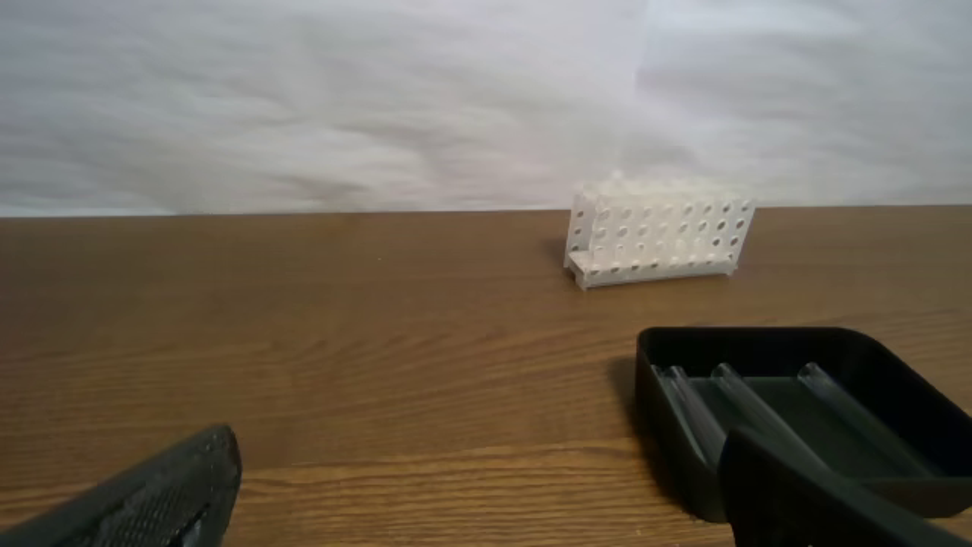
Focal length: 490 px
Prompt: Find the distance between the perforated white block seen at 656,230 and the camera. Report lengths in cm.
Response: 47.5

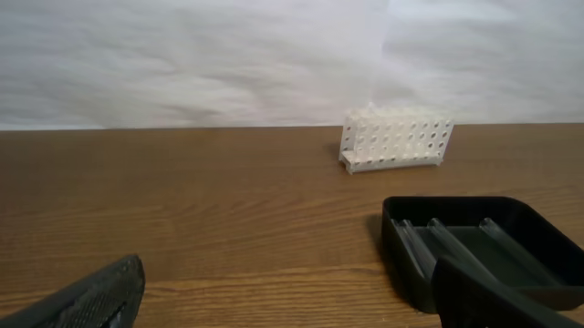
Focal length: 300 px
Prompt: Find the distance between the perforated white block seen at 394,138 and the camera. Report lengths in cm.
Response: 47.5

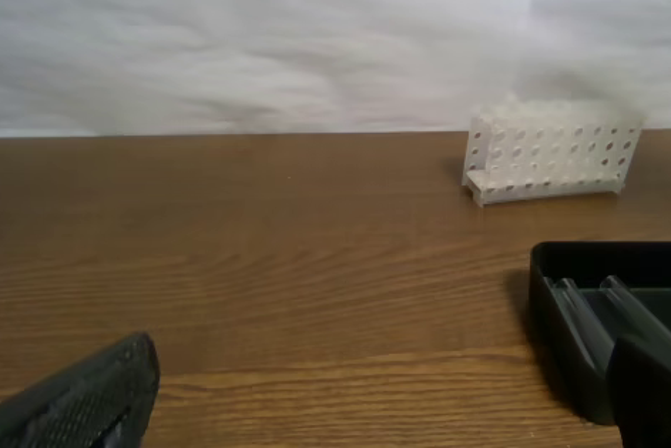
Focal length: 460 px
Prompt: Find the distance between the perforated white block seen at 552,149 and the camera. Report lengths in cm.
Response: 47.5

